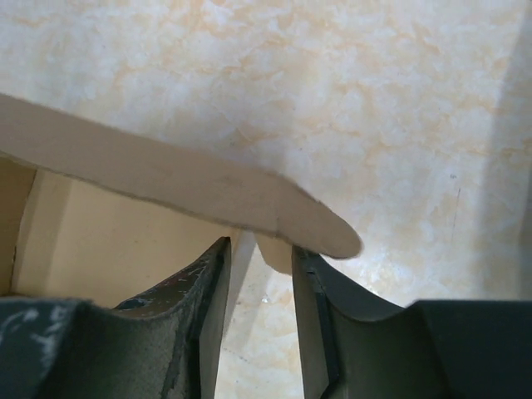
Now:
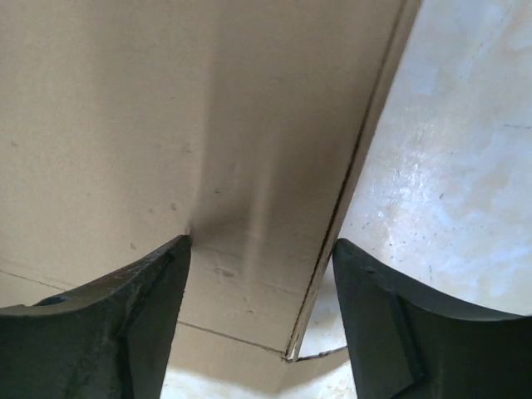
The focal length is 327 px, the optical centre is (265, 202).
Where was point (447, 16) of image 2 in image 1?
[343, 149]
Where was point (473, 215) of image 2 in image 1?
[360, 235]
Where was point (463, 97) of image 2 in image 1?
[351, 180]
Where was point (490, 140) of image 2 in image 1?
[363, 199]
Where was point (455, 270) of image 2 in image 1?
[353, 265]
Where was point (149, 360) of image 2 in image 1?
on the gripper
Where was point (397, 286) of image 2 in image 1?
on the gripper
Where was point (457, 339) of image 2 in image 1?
on the gripper
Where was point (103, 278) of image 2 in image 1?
on the gripper
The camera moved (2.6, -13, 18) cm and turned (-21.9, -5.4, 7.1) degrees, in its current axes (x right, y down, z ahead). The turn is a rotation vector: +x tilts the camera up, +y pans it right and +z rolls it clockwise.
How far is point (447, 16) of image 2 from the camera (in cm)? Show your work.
In image 1: (343, 149)
Lens distortion: small
Corrected for the turn = (343, 149) rotated by (21.9, 5.4, -7.1) degrees = (375, -13)
Shift in x = 375 - 447 = -72 px
Pixels from centre = 375 - 265 = 110 px
Depth = (focal length · move right - pixels from centre · move ahead) / shift = (327 · 2.6 - 110 · 18) / (-72) = (850.2 - 1980) / (-72) = -1129.8 / (-72) = 15.7 cm
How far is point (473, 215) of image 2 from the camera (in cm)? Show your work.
In image 1: (360, 235)
Lens distortion: small
Corrected for the turn = (360, 235) rotated by (21.9, 5.4, -7.1) degrees = (395, 91)
Shift in y = 91 - 215 = -124 px
Pixels from centre = 91 - 202 = -111 px
Depth = (focal length · move down - pixels from centre · move ahead) / shift = (327 · (-13) - (-111) · 18) / (-124) = (-4251 - (-1998)) / (-124) = -2253 / (-124) = 18.2 cm
